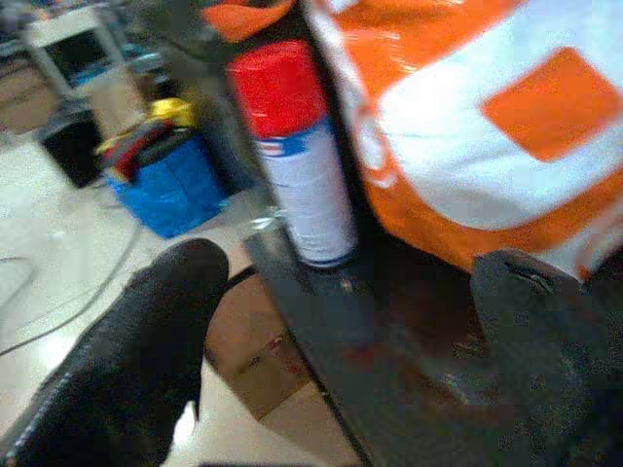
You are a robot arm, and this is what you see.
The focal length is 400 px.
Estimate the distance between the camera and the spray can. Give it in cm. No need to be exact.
~32 cm
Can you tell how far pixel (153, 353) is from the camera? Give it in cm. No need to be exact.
~6 cm
